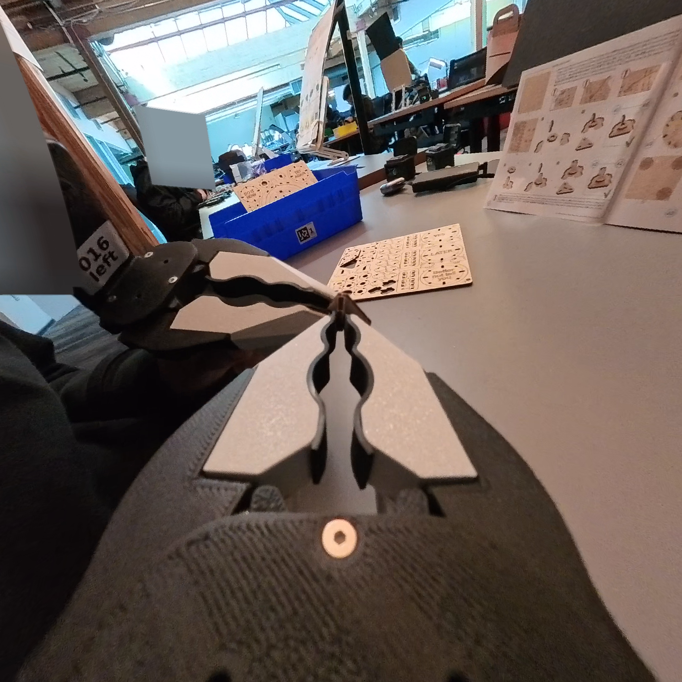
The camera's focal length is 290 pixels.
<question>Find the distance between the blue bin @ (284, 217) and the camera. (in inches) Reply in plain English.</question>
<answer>It's about 21 inches away.</answer>
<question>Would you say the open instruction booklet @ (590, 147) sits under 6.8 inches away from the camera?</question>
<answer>no</answer>
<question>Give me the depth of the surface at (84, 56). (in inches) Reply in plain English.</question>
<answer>I'd estimate 162 inches.</answer>
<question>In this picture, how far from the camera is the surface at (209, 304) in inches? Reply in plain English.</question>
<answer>Somewhere near 7 inches.</answer>
